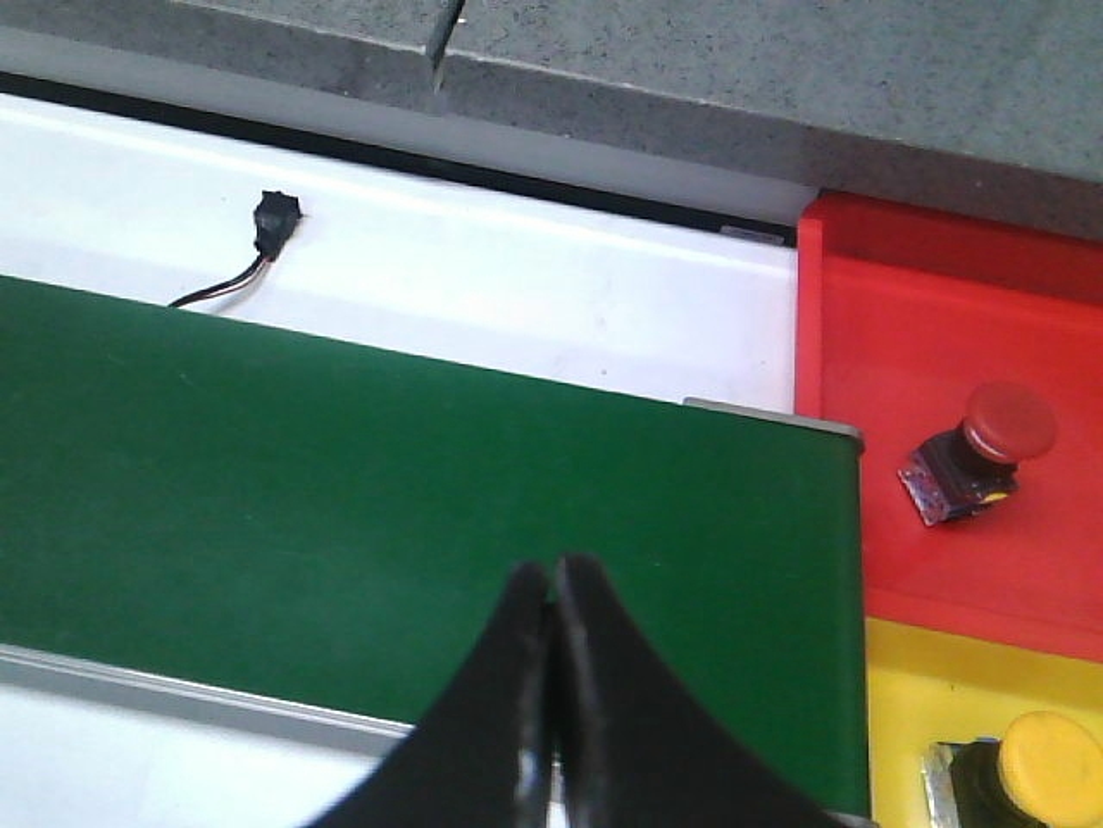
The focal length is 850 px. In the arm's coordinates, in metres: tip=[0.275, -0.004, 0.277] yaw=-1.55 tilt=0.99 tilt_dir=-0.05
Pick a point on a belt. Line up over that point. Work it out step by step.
Belt: at (345, 485)
Spot straight below the gripper: below the image
Offset right in the image ≈ -0.066 m
Offset up in the image ≈ 0.124 m
Image right, in the arm's axes = (cos(yaw), sin(yaw)) = (cos(-1.55), sin(-1.55)) = (0.021, -1.000)
Image up, in the arm's axes = (-sin(yaw), cos(yaw)) = (1.000, 0.021)
Move = offset right × image right + offset up × image up = -0.066 × (0.021, -1.000) + 0.124 × (1.000, 0.021) = (0.123, 0.069) m
Goal = tip + move = (0.275, -0.004) + (0.123, 0.069) = (0.398, 0.065) m
Length of the move = √(0.123² + 0.069²) = 0.141 m
Lined up already (within 0.02 m)? 0.141 ≥ 0.02, so no
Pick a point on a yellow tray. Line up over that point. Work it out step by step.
Yellow tray: at (931, 690)
Spot straight below the gripper: below the image
Offset right in the image ≈ 0.187 m
Offset up in the image ≈ 0.072 m
Image right, in the arm's axes = (cos(yaw), sin(yaw)) = (cos(-1.55), sin(-1.55)) = (0.021, -1.000)
Image up, in the arm's axes = (-sin(yaw), cos(yaw)) = (1.000, 0.021)
Move = offset right × image right + offset up × image up = 0.187 × (0.021, -1.000) + 0.072 × (1.000, 0.021) = (0.076, -0.185) m
Goal = tip + move = (0.275, -0.004) + (0.076, -0.185) = (0.351, -0.189) m
Length of the move = √(0.076² + (-0.185)²) = 0.200 m
Lined up already (within 0.02 m)? 0.200 ≥ 0.02, so no
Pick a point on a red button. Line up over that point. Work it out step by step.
Red button: at (981, 445)
Spot straight below the gripper: below the image
Offset right in the image ≈ 0.200 m
Offset up in the image ≈ 0.154 m
Image right, in the arm's axes = (cos(yaw), sin(yaw)) = (cos(-1.55), sin(-1.55)) = (0.021, -1.000)
Image up, in the arm's axes = (-sin(yaw), cos(yaw)) = (1.000, 0.021)
Move = offset right × image right + offset up × image up = 0.200 × (0.021, -1.000) + 0.154 × (1.000, 0.021) = (0.158, -0.197) m
Goal = tip + move = (0.275, -0.004) + (0.158, -0.197) = (0.433, -0.201) m
Length of the move = √(0.158² + (-0.197)²) = 0.253 m
Lined up already (within 0.02 m)? 0.253 ≥ 0.02, so no
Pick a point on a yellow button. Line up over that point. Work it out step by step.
Yellow button: at (1034, 758)
Spot straight below the gripper: below the image
Offset right in the image ≈ 0.178 m
Offset up in the image ≈ 0.026 m
Image right, in the arm's axes = (cos(yaw), sin(yaw)) = (cos(-1.55), sin(-1.55)) = (0.021, -1.000)
Image up, in the arm's axes = (-sin(yaw), cos(yaw)) = (1.000, 0.021)
Move = offset right × image right + offset up × image up = 0.178 × (0.021, -1.000) + 0.026 × (1.000, 0.021) = (0.030, -0.177) m
Goal = tip + move = (0.275, -0.004) + (0.030, -0.177) = (0.305, -0.181) m
Length of the move = √(0.030² + (-0.177)²) = 0.180 m
Lined up already (within 0.02 m)? 0.180 ≥ 0.02, so no
